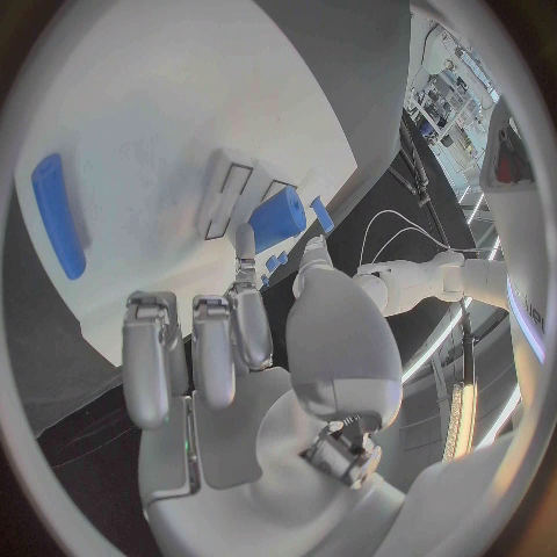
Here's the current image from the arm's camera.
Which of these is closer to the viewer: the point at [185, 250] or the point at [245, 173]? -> The point at [245, 173].
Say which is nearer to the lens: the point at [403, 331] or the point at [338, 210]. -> The point at [338, 210].
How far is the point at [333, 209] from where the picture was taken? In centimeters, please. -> 38.2 centimetres.
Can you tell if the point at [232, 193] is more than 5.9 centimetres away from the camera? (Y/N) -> Y.
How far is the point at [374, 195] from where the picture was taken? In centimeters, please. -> 56.5 centimetres.
